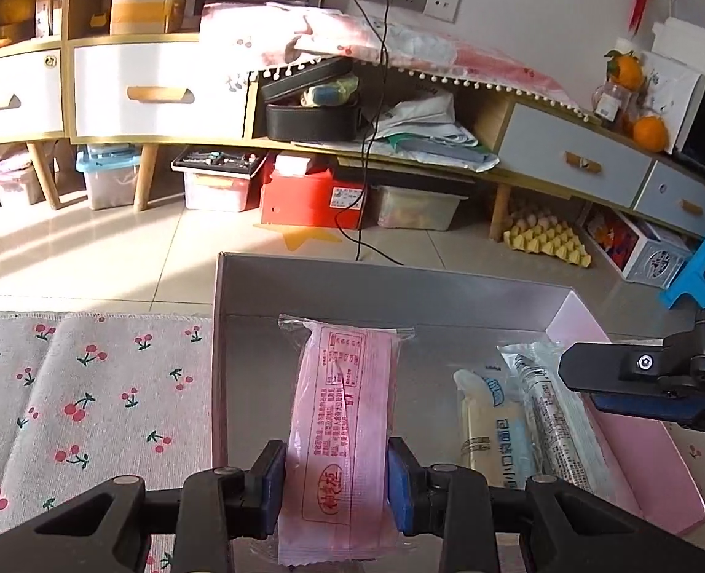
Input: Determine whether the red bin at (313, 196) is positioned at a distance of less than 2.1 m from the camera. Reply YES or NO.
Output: YES
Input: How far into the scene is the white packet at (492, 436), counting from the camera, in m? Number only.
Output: 0.209
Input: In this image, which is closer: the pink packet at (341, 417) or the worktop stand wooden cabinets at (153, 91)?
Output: pink packet
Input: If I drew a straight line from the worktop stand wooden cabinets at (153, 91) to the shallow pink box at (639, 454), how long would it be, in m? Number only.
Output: 0.929
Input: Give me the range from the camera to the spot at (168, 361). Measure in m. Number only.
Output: 0.236
